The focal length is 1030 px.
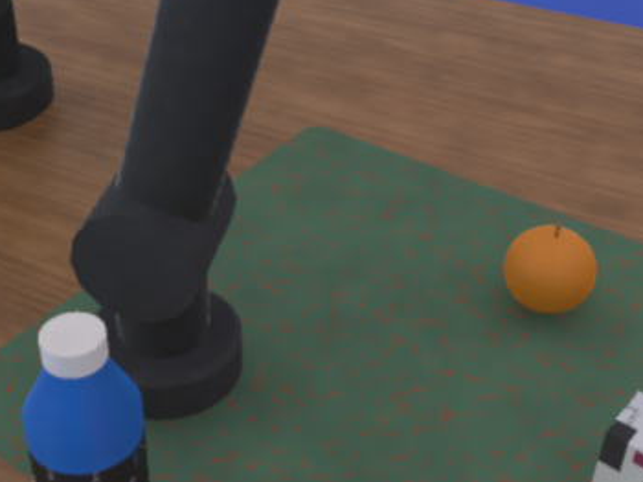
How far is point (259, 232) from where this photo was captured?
0.785 m

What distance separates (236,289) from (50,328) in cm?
27.2

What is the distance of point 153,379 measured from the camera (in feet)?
1.992

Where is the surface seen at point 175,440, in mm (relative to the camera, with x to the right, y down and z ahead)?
(-87, 119, 616)

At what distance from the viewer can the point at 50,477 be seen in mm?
482

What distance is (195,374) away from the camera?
2.011 feet

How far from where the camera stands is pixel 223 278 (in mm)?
739

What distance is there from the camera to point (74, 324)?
46.8cm

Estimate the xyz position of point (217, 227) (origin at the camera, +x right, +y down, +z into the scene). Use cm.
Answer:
(-6.0, -0.8, 59.2)

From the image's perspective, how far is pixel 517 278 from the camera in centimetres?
69.9

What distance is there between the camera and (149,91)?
0.518 metres

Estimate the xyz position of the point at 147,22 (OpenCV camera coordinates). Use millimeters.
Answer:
(-183, -229, 1078)

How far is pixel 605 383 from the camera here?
669mm
